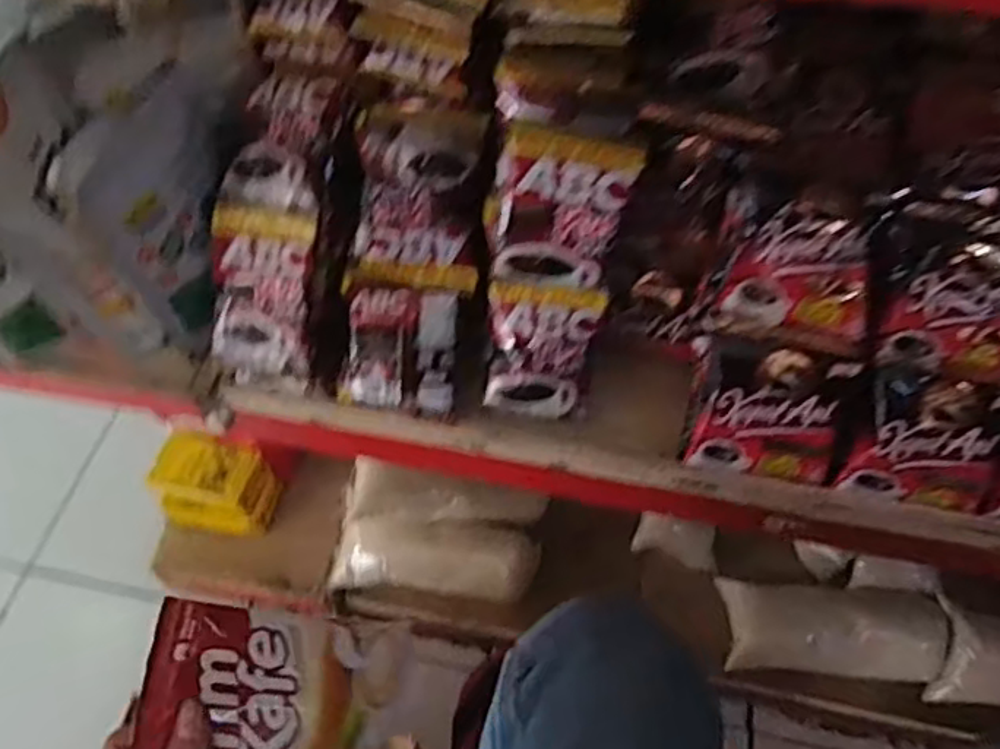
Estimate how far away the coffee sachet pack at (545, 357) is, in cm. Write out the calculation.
Edge pixels: (545, 281), (545, 418)
Actual span ≈ 8.8 cm
Span in pixels = 418 − 281 = 137 px
Focal length ≈ 830 px
Depth = focal length × actual span / span in pixels = 830 × 8.8 / 137 = 53.3 cm
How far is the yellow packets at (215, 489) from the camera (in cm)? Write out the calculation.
Edge pixels: (150, 470), (279, 500)
Actual span ≈ 15.4 cm
Span in pixels = √((279 − 150)² + (500 − 470)²) = 132 px
Depth = focal length × actual span / span in pixels = 830 × 15.4 / 132 = 96.8 cm
